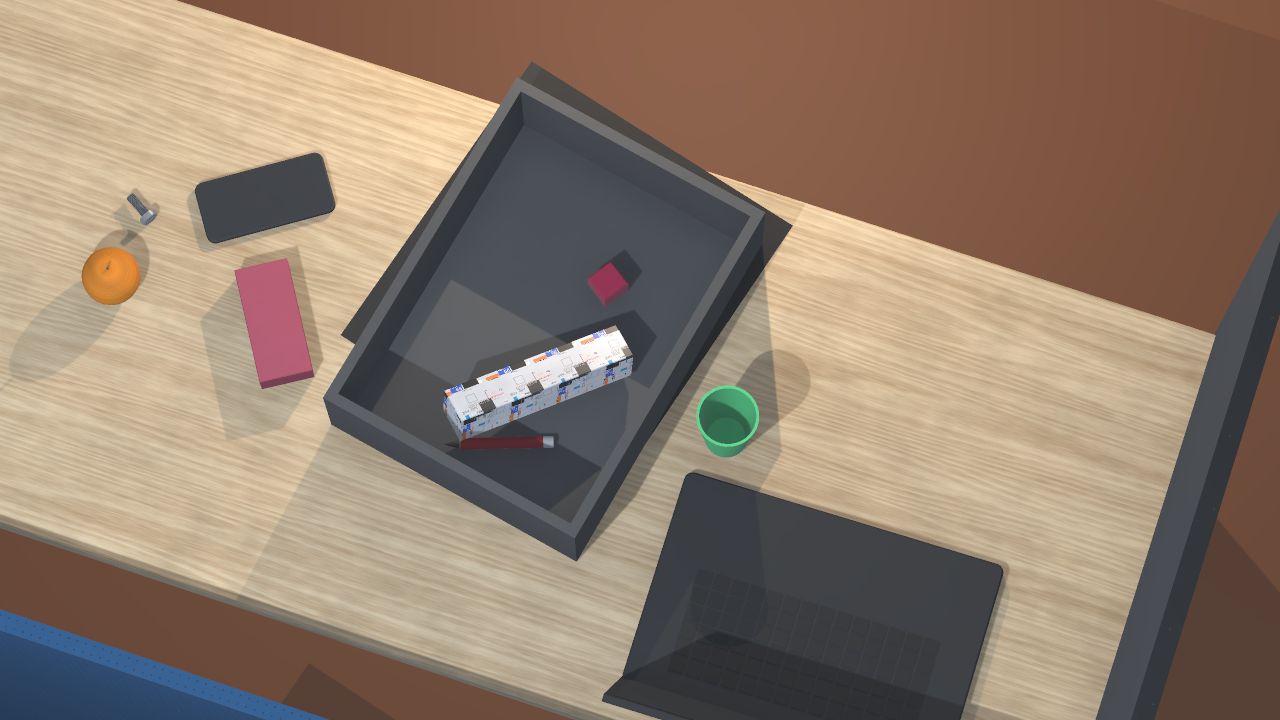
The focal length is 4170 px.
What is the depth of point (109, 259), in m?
4.412
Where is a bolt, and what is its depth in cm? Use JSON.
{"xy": [142, 210], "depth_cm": 446.8}
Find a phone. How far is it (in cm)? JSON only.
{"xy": [265, 198], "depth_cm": 447.7}
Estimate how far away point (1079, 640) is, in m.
4.366
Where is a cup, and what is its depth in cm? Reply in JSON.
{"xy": [727, 420], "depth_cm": 442.1}
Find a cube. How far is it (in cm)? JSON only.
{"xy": [608, 284], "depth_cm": 442.7}
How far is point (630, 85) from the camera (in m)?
5.158
